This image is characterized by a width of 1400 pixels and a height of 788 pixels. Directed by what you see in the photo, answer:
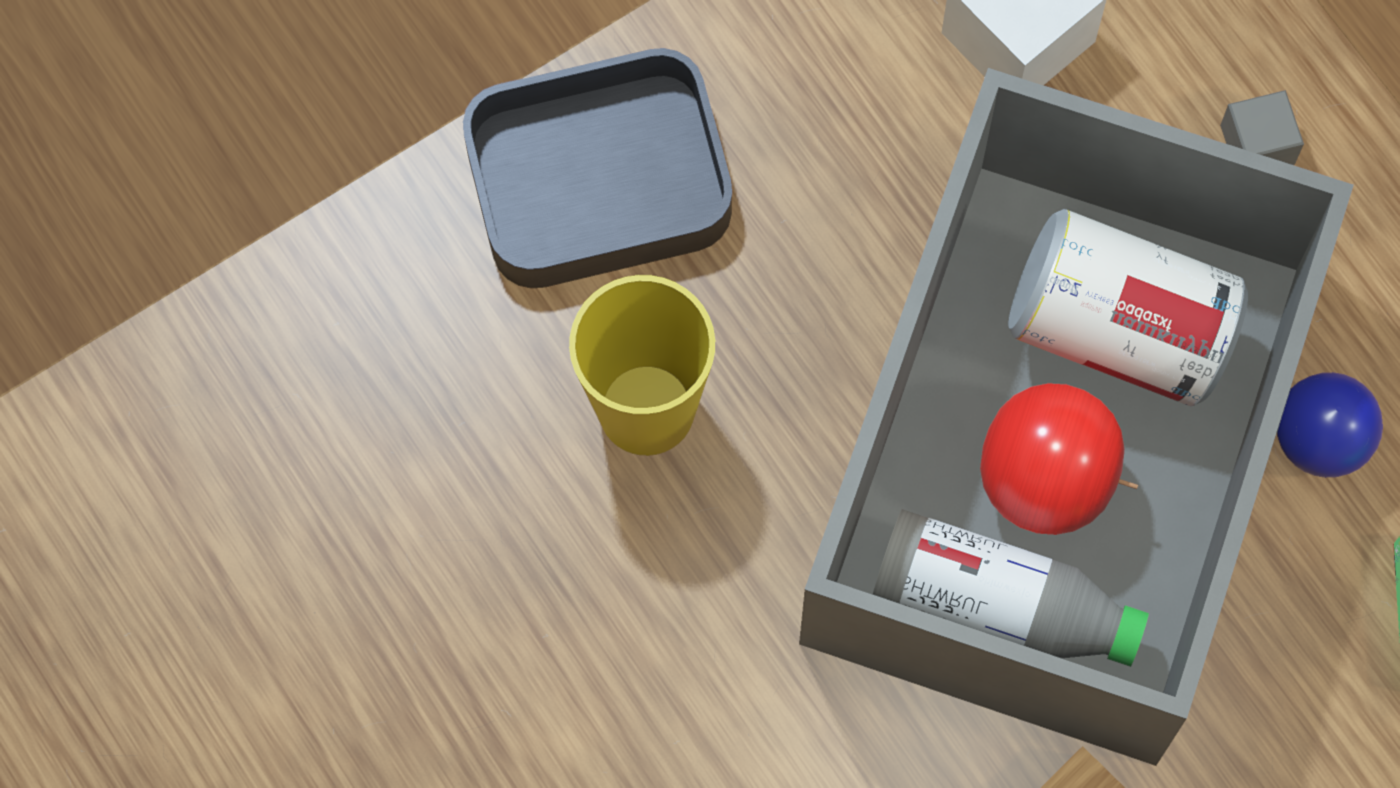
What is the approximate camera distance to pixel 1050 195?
185.2 cm

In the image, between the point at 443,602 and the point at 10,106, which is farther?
the point at 10,106

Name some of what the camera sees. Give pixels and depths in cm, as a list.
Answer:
- bottle (1004, 592): 173.0 cm
- block (1264, 127): 183.1 cm

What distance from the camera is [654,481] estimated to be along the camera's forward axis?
5.924 feet

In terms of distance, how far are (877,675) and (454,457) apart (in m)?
0.259

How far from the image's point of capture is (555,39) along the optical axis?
2629 mm

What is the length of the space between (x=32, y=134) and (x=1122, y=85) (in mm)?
1057

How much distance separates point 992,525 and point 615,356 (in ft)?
0.733

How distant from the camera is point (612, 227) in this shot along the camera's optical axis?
1.847 m

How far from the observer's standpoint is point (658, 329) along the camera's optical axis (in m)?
1.774

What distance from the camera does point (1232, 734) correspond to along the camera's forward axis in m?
1.762

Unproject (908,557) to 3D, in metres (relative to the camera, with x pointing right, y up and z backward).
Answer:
(0.109, -0.086, -1.736)

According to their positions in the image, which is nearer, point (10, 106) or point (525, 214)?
point (525, 214)

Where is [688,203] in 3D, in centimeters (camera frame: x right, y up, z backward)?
(-0.6, 10.6, -185.2)

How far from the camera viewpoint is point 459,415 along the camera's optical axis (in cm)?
181.8

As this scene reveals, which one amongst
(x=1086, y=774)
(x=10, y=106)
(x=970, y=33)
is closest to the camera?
(x=1086, y=774)

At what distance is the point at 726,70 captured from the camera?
1879 millimetres

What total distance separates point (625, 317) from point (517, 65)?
2.944 ft
